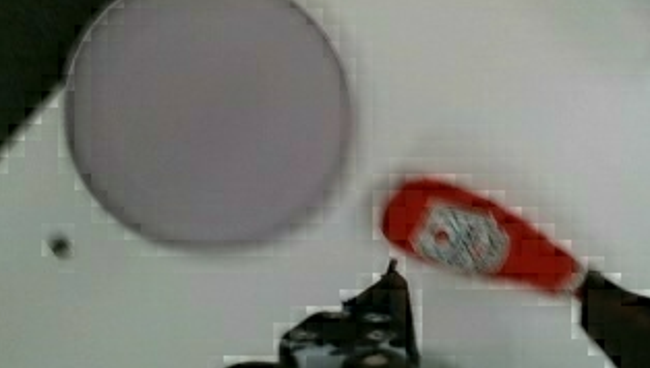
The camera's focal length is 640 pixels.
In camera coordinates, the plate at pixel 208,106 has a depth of 53cm.
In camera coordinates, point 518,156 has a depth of 55cm.
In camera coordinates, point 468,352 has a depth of 56cm.
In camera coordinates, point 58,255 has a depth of 56cm.
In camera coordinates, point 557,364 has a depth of 56cm.
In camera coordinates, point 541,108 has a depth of 55cm.
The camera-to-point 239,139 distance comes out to 53cm.
